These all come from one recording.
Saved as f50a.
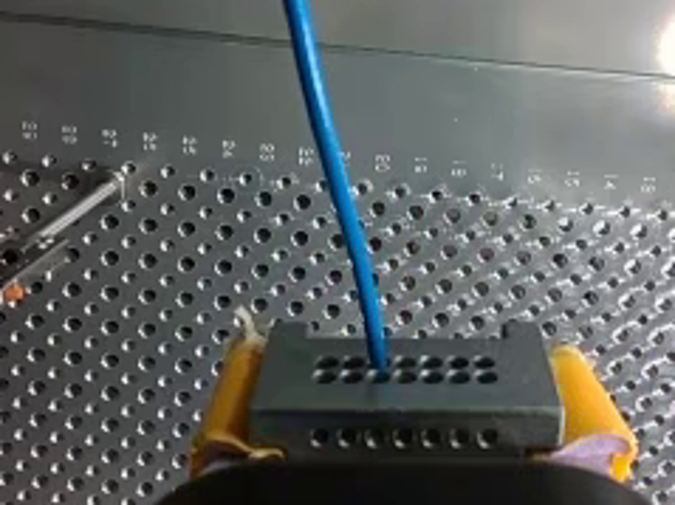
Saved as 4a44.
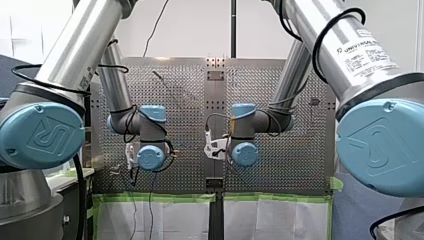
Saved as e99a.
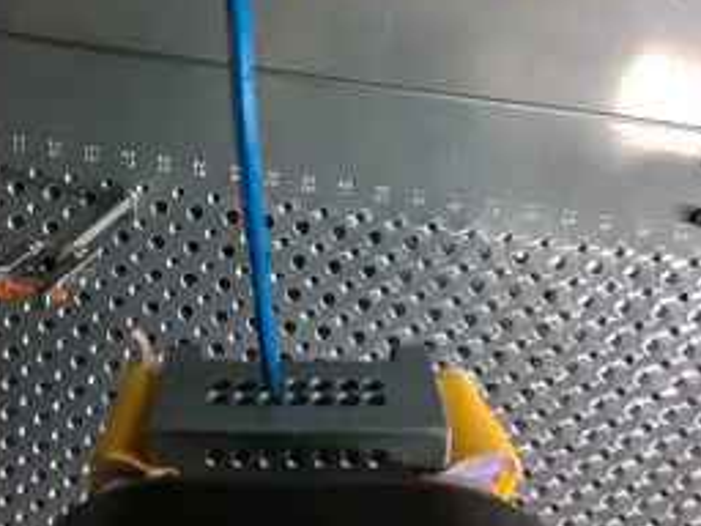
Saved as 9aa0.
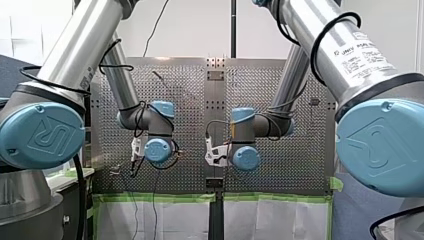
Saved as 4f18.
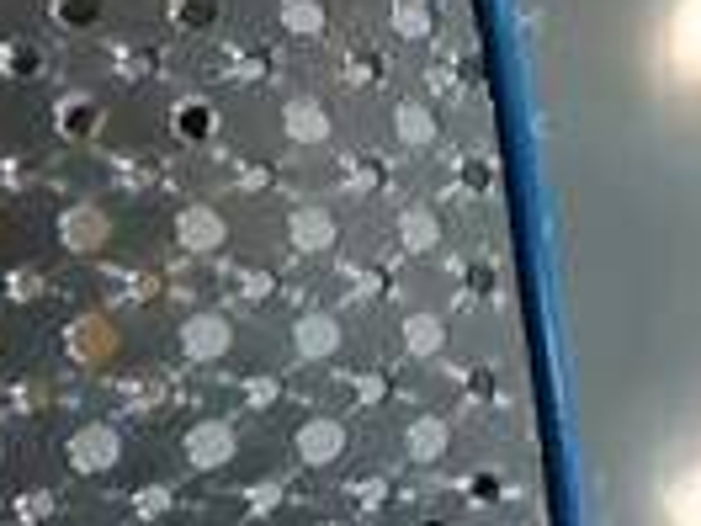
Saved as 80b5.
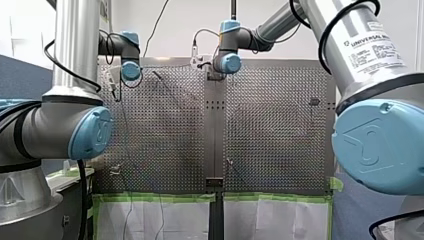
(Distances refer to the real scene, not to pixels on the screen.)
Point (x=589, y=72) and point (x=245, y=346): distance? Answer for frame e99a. around 9.3 in
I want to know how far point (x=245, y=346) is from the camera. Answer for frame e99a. around 18.6 in
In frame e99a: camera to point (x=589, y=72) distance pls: around 17.0 in
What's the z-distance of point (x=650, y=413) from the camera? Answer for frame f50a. around 18.8 in
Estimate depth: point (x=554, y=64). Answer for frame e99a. around 16.9 in
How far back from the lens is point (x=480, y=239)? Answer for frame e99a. around 18.0 in
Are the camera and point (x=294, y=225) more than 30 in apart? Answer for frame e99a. no
